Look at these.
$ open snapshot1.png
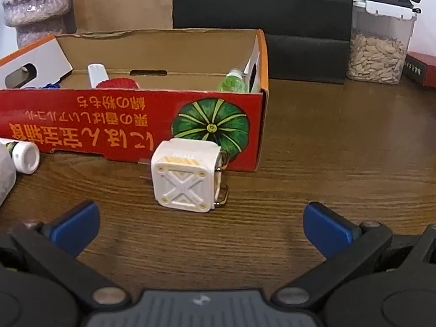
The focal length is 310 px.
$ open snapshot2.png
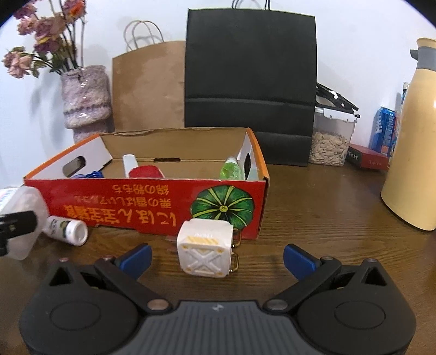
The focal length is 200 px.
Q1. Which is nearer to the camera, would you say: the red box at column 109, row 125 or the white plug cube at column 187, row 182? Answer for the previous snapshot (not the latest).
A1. the white plug cube

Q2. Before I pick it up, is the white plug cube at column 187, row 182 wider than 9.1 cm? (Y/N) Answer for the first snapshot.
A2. N

